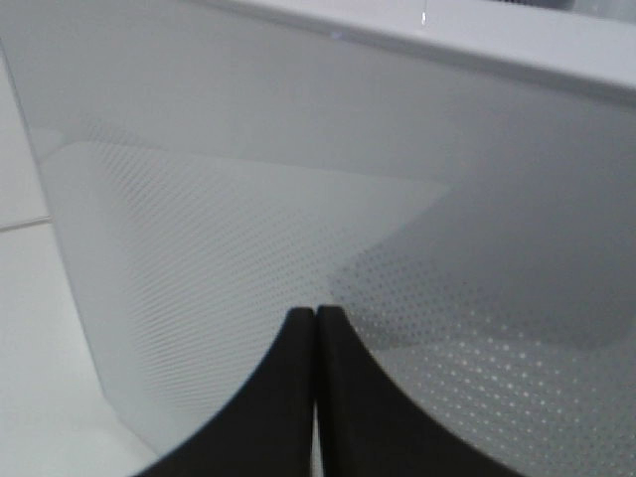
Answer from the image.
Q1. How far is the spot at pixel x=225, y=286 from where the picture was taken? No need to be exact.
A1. ~0.17 m

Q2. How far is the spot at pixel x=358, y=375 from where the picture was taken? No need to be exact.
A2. ~0.09 m

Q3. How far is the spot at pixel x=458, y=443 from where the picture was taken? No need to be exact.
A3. ~0.07 m

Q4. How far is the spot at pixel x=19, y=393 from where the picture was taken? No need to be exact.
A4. ~0.31 m

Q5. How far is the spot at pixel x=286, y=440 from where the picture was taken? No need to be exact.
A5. ~0.07 m

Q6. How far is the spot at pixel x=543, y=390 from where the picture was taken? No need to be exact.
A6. ~0.11 m

